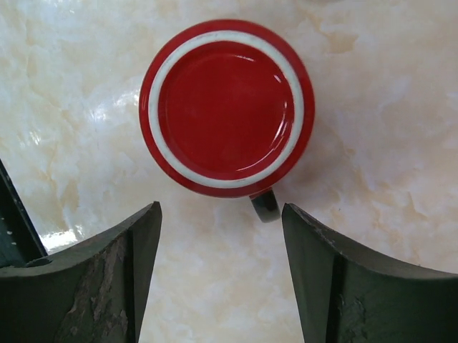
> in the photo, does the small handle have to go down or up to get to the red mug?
Up.
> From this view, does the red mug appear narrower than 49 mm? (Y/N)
N.
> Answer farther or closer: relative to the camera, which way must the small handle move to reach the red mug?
Closer.
